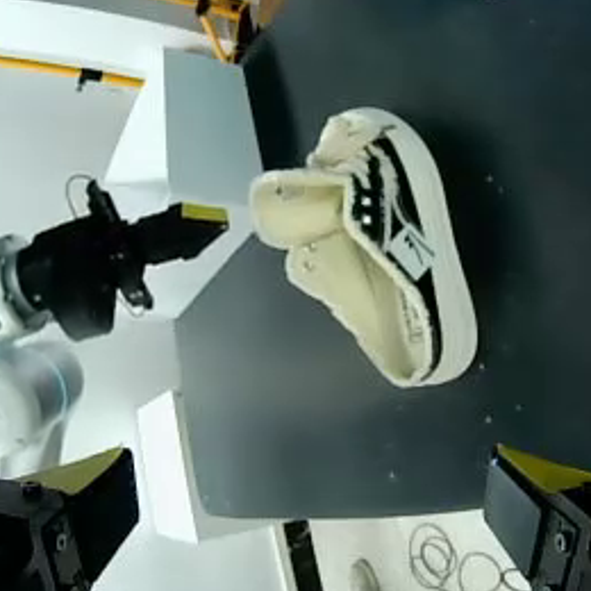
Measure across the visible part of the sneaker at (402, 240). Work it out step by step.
Actual size ≈ 12.5 cm
Opposite edges: (326, 304), (444, 205)
Size in pixels = √((444 - 326)² + (304 - 205)²) = 154 px
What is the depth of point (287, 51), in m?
0.613
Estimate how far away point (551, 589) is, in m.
0.072
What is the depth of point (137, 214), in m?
0.925
